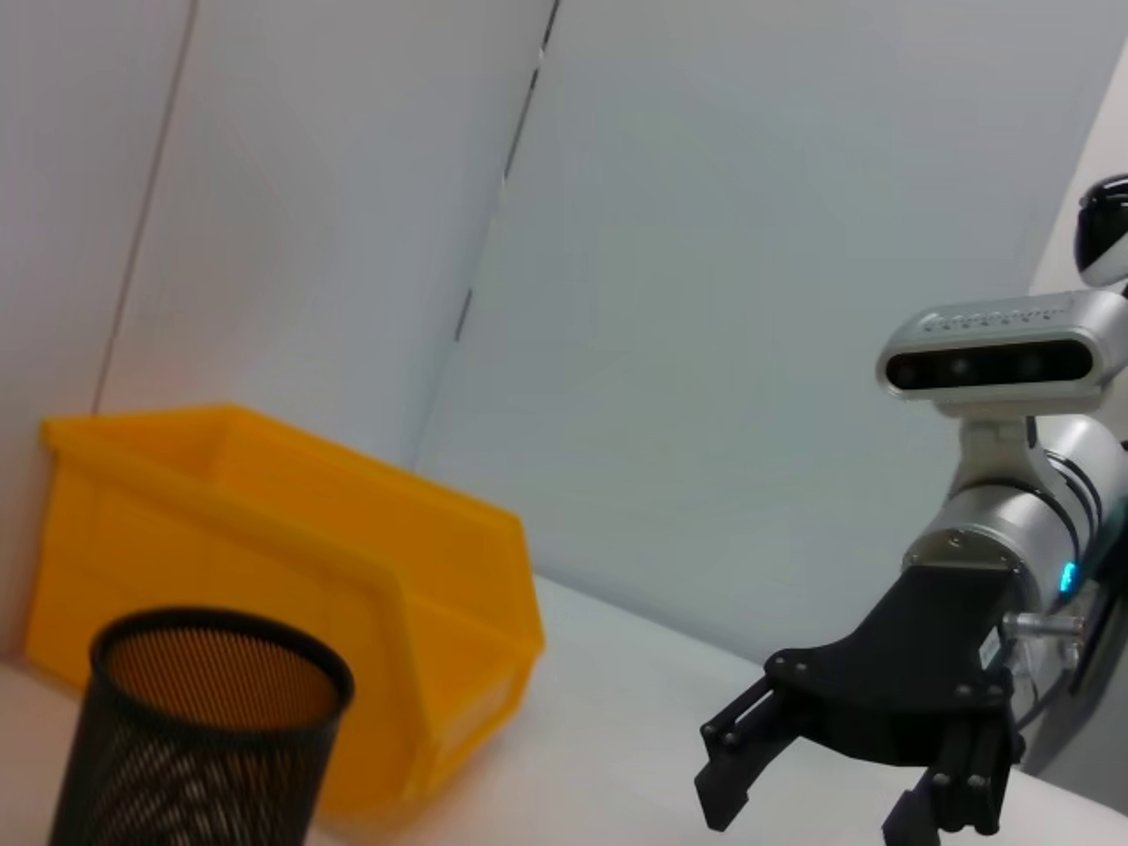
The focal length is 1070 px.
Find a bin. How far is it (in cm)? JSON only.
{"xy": [282, 582], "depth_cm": 45.3}
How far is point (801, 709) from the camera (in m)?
0.417
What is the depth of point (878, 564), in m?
0.817
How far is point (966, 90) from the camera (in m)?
0.764
